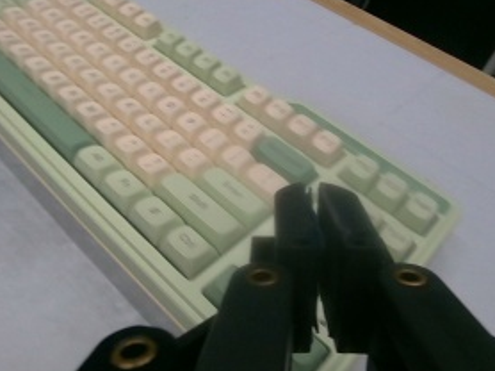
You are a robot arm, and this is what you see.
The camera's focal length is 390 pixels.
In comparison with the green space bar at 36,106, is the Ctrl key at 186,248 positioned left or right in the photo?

Right

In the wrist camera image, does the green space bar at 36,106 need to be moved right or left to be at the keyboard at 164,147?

Right

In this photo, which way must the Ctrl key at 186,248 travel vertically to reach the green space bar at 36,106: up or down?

Up

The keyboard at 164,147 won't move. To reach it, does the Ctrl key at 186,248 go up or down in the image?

Up

